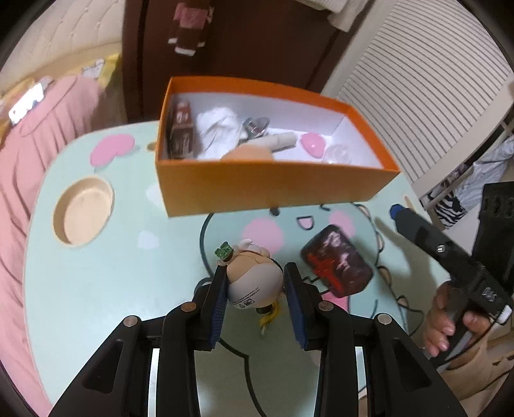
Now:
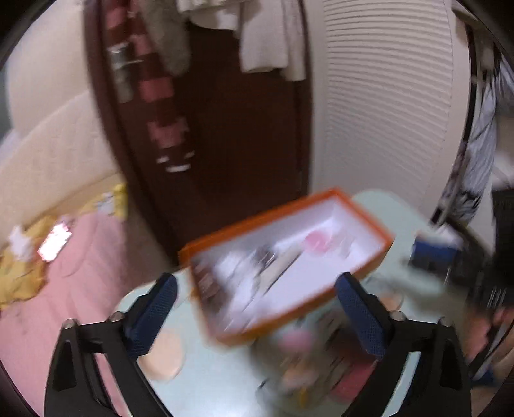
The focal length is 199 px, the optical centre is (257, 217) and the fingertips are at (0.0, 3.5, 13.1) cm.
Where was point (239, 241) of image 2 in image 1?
[232, 101]
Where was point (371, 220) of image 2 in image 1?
[376, 145]
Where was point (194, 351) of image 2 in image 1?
[124, 212]
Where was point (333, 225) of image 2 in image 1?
[331, 140]
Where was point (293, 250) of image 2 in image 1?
[285, 137]
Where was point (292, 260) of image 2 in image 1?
[281, 148]
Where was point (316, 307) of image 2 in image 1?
[295, 196]
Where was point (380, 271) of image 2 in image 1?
[368, 205]
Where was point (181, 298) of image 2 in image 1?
[136, 148]
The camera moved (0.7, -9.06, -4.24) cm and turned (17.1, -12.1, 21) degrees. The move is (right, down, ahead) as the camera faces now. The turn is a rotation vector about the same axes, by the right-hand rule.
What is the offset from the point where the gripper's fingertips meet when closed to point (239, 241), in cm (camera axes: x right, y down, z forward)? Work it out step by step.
Match in image 1: (232, 101)
Lens distortion: too large to triangulate
Depth by eye: about 26.2 cm
Right of the camera = (x - centre x) * depth / focal length = (239 - 257) * 26.2 / 199 = -2.4 cm
Down from the camera = (y - centre y) * depth / focal length = (241 - 217) * 26.2 / 199 = 3.2 cm
Offset = (right, down, depth) - fingertips = (-2.4, 3.2, 26.2) - (0.0, 3.5, 13.1) = (-2.4, -0.3, 13.1) cm
Would the fingertips close on that exact spot? no
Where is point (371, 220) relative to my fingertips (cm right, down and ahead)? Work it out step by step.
Match in image 1: (376, 145)
Lens distortion: too large to triangulate
Depth by eye: about 24.0 cm
Right of the camera: about 15.6 cm
Down from the camera: about 0.3 cm
Offset = (right, down, depth) - fingertips = (15.6, 0.3, 24.0) - (0.0, 3.5, 13.1) = (15.6, -3.2, 10.9) cm
Would the fingertips close on that exact spot? no
